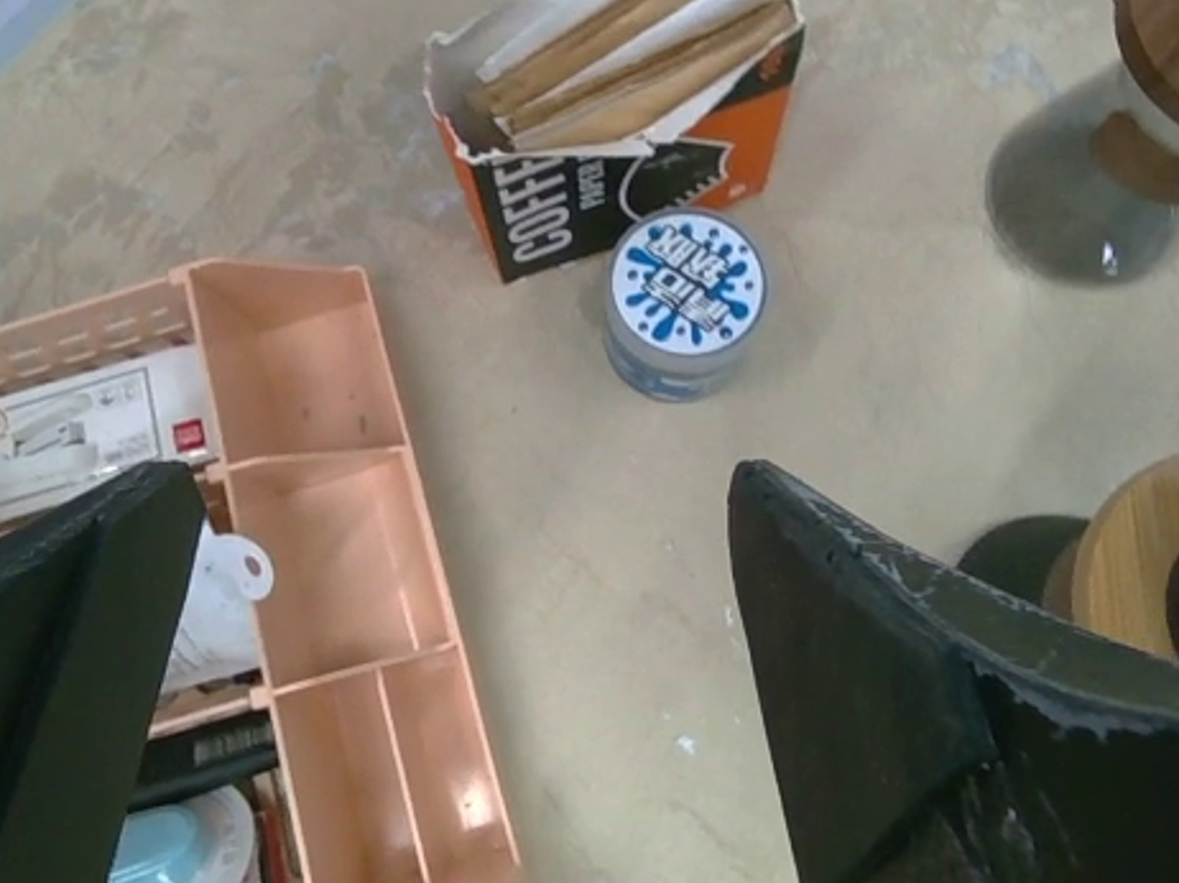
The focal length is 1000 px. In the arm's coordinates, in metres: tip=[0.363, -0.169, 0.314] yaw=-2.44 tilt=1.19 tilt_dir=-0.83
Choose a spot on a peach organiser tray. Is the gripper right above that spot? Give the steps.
Peach organiser tray: at (396, 692)
Going straight down, the gripper lands at: (553, 621)
Offset right in the picture ≈ -0.056 m
Offset up in the picture ≈ -0.029 m
Picture right, in the arm's axes = (cos(yaw), sin(yaw)) = (cos(-2.44), sin(-2.44)) = (-0.764, -0.645)
Picture up, in the arm's axes = (-sin(yaw), cos(yaw)) = (0.645, -0.764)
Move = offset right * picture right + offset up * picture up = -0.056 * (-0.764, -0.645) + (-0.029) * (0.645, -0.764) = (0.024, 0.058) m
New position = tip + move = (0.363, -0.169) + (0.024, 0.058) = (0.387, -0.111) m
Length of the move = sqrt(0.024^2 + 0.058^2) = 0.063 m
Lined up (within 0.02 m)? 0.063 >= 0.02, so no
